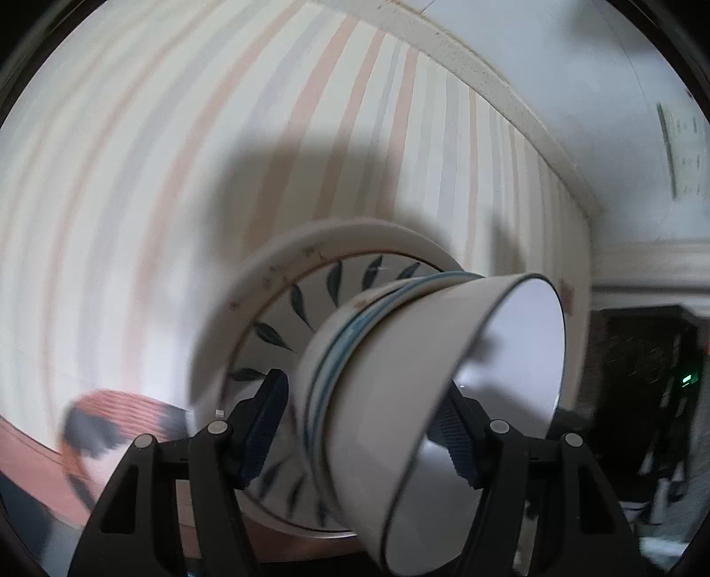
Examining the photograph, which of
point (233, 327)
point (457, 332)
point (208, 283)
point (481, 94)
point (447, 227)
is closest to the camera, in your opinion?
point (457, 332)

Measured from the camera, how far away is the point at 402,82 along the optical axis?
0.20 meters

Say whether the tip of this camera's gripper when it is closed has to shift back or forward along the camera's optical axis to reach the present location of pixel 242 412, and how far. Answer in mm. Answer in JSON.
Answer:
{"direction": "back", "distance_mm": 50}

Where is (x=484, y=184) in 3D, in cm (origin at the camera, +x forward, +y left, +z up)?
(24.6, -13.6, 12.3)

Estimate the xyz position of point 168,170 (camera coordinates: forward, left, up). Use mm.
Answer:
(127, 118, 82)

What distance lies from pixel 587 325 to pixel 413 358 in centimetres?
59.2

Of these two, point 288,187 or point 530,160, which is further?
point 530,160

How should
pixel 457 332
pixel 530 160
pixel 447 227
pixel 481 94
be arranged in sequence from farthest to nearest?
pixel 530 160 > pixel 481 94 > pixel 447 227 > pixel 457 332

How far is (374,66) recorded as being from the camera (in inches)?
7.42

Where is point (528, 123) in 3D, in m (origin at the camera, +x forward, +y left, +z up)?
(0.276, -0.253, 0.259)

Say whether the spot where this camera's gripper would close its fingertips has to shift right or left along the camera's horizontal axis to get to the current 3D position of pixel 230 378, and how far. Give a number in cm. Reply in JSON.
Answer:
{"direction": "left", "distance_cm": 6.2}

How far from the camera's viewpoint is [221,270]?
14.7 cm

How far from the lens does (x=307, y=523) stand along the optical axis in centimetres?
15.0

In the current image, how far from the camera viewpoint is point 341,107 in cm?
17.6

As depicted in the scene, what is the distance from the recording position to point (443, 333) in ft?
0.23

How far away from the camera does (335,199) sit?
0.18 metres

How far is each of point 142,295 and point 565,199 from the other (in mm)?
594

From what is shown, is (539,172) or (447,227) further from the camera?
(539,172)

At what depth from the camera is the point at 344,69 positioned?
17.6 cm

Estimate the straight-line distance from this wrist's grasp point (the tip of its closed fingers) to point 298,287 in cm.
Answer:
5.0

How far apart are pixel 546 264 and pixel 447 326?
1.119 feet

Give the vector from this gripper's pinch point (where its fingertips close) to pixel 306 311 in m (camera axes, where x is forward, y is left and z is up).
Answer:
(0.006, 0.024, 0.029)

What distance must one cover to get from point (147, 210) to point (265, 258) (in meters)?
0.09

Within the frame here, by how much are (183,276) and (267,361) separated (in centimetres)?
7.3

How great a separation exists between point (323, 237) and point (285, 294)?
35mm

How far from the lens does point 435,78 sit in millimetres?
222

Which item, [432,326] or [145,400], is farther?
[145,400]
